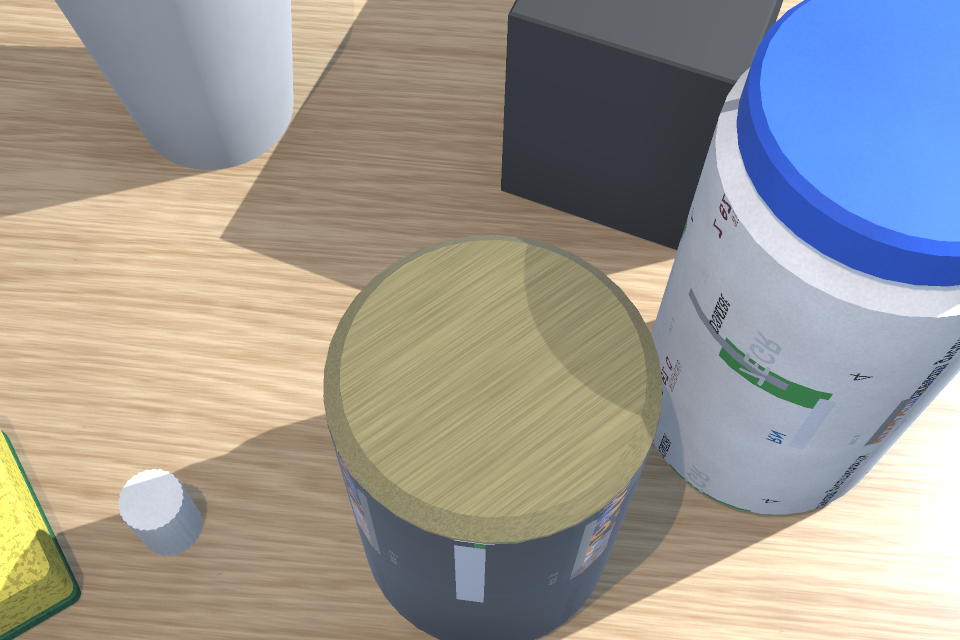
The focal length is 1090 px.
- Jaw opening for the cap? Use centimeters. Roughly is fine.
- 2 centimeters
- In this picture, how far from the camera is the can? Use centimeters. Roughly is fine.
- 23 centimeters
